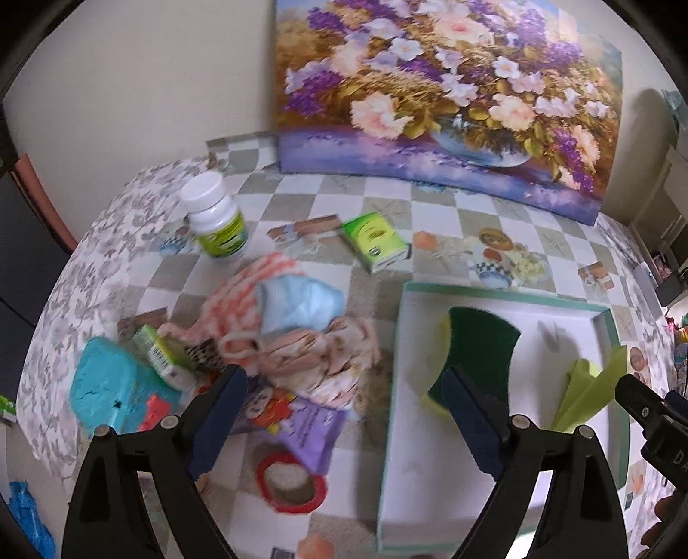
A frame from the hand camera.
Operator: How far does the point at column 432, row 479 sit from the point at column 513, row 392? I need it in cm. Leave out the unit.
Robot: 11.1
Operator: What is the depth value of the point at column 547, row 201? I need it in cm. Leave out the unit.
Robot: 32.9
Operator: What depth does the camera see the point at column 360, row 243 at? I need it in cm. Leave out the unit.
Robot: 27.4
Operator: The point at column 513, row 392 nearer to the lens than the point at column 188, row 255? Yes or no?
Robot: yes
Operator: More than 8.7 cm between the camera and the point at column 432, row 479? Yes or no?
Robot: yes
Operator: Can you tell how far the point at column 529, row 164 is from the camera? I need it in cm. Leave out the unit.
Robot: 30.0
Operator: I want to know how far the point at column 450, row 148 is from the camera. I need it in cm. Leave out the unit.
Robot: 32.2
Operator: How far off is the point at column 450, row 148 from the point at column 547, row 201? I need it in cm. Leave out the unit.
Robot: 19.8
